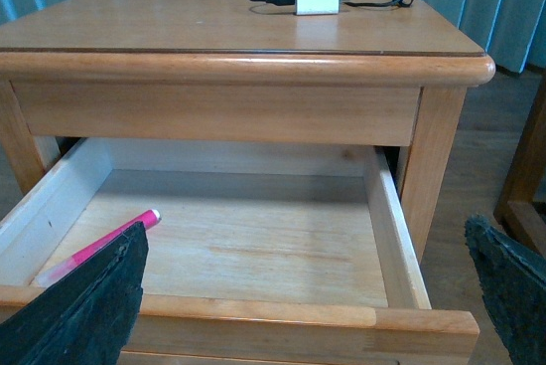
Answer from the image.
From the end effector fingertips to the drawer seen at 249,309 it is 15.1 cm.
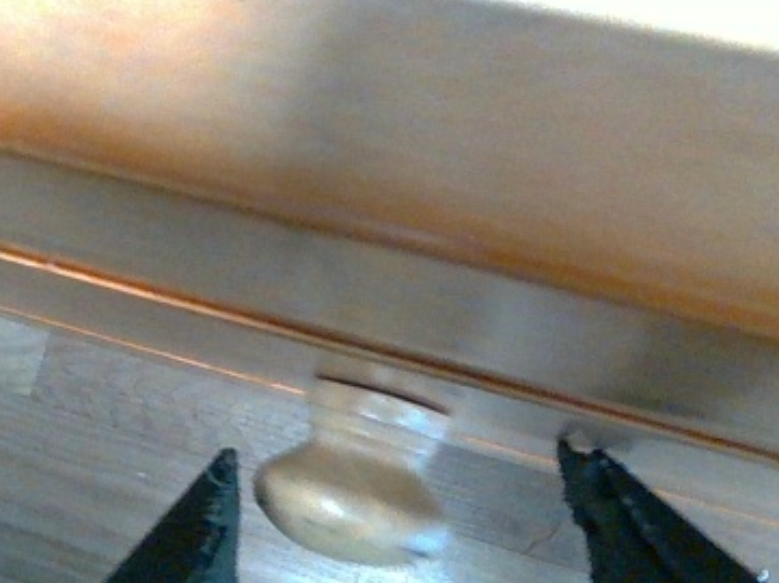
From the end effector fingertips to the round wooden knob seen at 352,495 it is 0.6 cm.
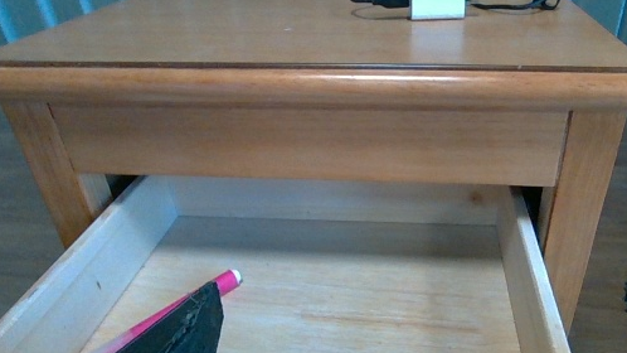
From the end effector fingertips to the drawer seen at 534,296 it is 26.4 cm.
